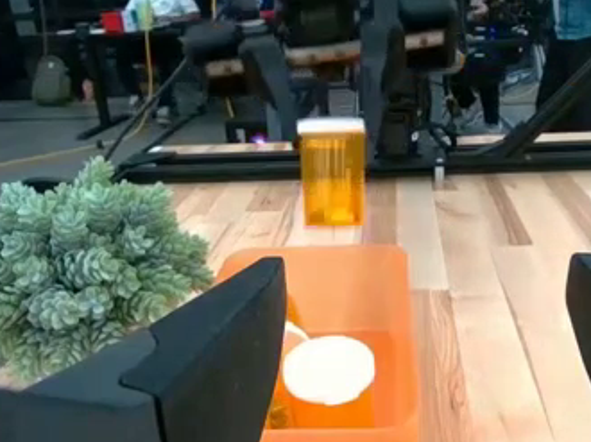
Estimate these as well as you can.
Operator: Is the plant @ x=70, y=267 further left than the gripper is? Write 1 for yes and 0 for no.
Robot: 1
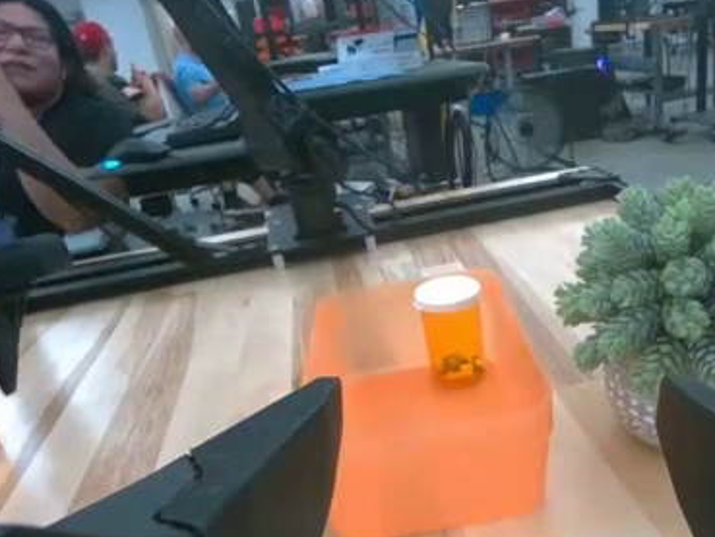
Operator: Is the plant @ x=708, y=291 further left than the gripper is? Write 1 for yes and 0 for no.
Robot: 0
